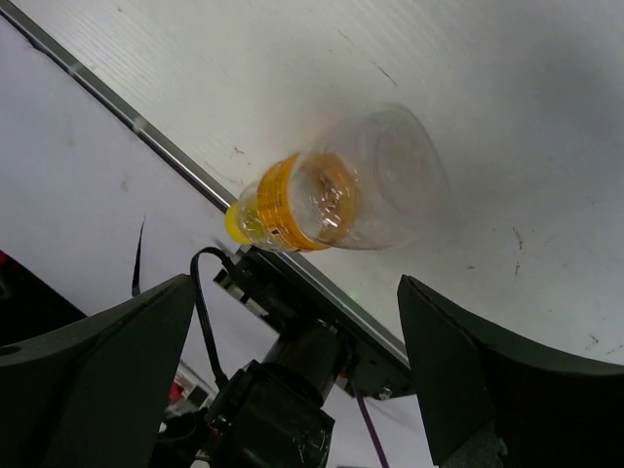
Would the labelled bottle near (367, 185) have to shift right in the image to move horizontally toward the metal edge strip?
No

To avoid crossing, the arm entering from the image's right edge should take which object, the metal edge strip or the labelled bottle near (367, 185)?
The labelled bottle

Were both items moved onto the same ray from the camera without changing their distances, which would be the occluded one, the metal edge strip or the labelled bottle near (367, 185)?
The metal edge strip

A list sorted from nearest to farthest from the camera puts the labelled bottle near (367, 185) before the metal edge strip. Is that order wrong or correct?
Correct

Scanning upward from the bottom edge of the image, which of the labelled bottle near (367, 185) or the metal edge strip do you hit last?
The metal edge strip

